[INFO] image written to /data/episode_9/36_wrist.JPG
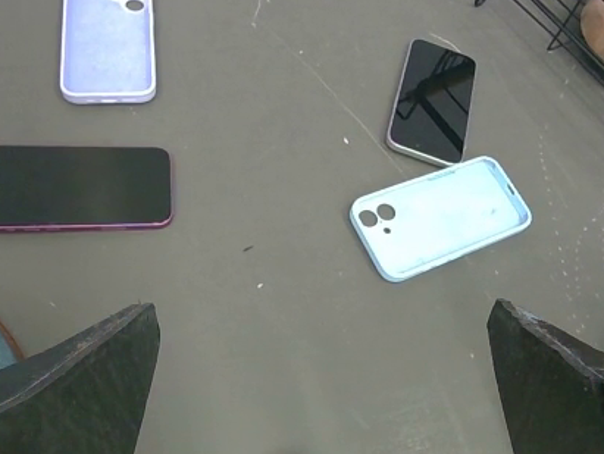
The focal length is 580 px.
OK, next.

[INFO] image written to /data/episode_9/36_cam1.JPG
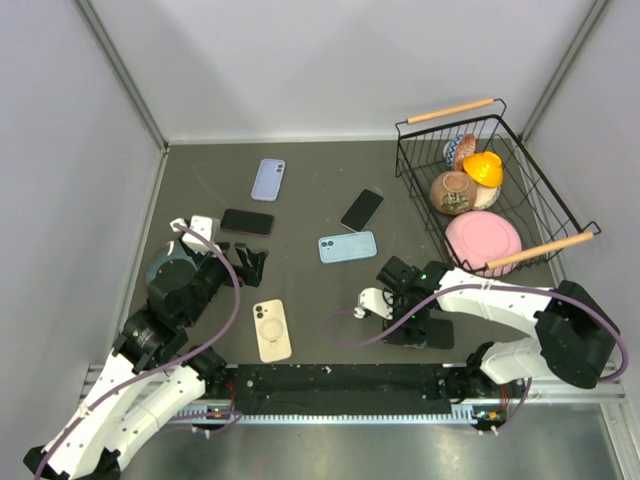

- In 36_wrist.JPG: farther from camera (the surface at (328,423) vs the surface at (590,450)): The surface at (328,423).
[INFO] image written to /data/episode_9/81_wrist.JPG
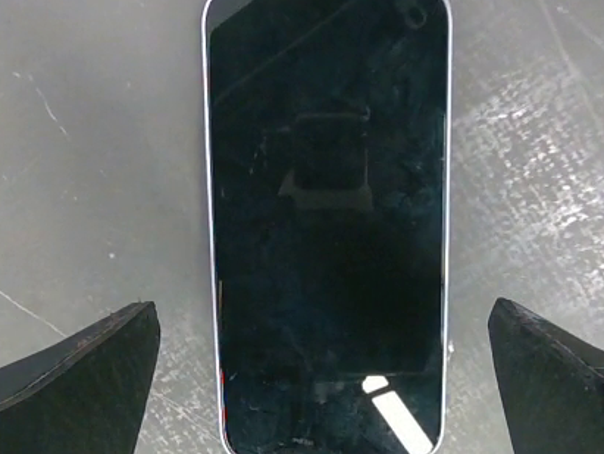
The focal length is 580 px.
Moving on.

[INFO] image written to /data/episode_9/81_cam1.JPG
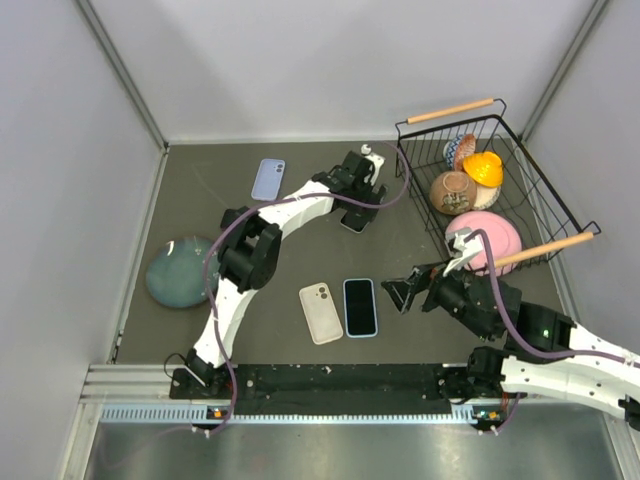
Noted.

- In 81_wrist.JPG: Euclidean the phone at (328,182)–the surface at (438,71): 45 mm.
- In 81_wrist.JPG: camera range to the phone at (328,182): 171 mm.
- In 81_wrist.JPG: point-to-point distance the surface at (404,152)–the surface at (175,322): 90 mm.
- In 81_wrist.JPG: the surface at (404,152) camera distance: 168 mm.
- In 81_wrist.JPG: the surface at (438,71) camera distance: 164 mm.
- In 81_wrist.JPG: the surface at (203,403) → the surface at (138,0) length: 127 mm.
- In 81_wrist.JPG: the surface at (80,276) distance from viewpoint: 184 mm.
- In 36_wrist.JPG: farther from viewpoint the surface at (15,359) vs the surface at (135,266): The surface at (135,266).
